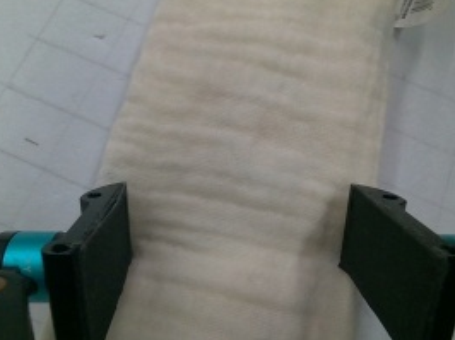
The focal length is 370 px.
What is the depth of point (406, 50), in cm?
13.2
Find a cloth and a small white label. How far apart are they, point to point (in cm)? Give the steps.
Cloth: pixel (243, 146), depth ≈ 11.6 cm
Small white label: pixel (425, 9), depth ≈ 13.1 cm
Difference in the image plane ≈ 8.3 cm
Depth difference = 13.1 - 11.6 = 1.5 cm
Total distance = sqrt(difference in the image plane^2 + depth difference^2) = sqrt(8.3^2 + 1.5^2) = 8.4 cm
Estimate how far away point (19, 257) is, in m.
0.073
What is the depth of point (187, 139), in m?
0.117
